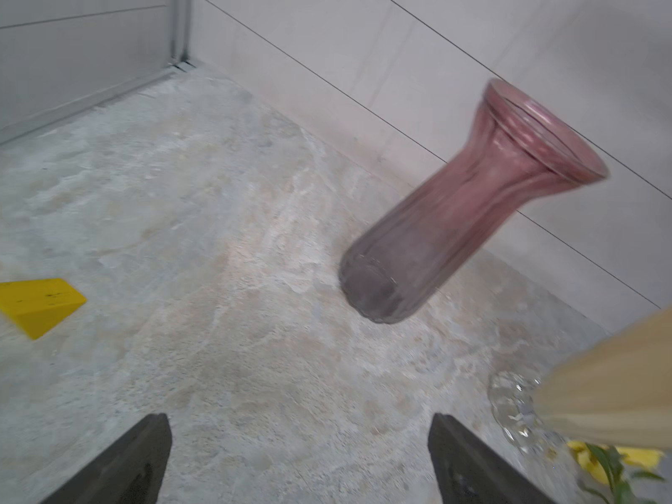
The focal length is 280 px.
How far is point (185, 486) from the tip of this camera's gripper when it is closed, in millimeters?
148

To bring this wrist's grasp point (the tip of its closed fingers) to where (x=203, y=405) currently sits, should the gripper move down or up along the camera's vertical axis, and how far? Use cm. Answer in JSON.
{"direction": "down", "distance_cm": 5.5}

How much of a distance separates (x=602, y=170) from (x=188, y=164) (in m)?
0.370

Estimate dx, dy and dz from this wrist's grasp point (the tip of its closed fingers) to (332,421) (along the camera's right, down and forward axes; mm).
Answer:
(8, 84, 150)

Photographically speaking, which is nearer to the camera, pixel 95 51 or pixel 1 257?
pixel 1 257

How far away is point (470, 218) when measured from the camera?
0.777 feet

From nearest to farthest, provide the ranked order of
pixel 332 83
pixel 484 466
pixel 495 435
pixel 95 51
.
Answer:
pixel 484 466 → pixel 495 435 → pixel 95 51 → pixel 332 83

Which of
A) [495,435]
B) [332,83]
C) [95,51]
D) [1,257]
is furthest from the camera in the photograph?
[332,83]

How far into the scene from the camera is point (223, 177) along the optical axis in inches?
13.38

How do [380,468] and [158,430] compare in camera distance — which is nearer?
[158,430]

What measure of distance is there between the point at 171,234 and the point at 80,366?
0.423ft

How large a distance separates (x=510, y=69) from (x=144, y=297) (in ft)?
1.678

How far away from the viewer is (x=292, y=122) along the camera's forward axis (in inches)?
19.21

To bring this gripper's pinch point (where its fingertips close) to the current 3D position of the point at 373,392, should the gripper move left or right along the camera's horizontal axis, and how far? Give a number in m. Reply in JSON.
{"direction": "right", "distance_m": 0.046}

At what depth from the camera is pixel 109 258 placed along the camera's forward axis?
22.4cm

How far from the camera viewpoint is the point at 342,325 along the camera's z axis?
30.3cm

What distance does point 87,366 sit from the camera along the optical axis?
17.7cm

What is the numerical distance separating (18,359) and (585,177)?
0.375 meters

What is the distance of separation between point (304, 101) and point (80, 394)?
47.5 cm

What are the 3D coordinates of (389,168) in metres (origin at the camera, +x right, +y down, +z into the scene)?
(0.089, -0.137, 0.521)

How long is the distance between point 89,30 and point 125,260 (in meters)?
0.306

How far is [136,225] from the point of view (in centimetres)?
25.2

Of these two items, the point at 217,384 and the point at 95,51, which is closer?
the point at 217,384

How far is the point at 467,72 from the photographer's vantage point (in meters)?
0.420

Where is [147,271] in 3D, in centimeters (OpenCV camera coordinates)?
(-17.0, 1.7, 23.4)

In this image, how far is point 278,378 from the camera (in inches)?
9.42

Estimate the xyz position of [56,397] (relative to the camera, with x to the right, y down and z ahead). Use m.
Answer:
(-0.184, 0.090, 0.161)
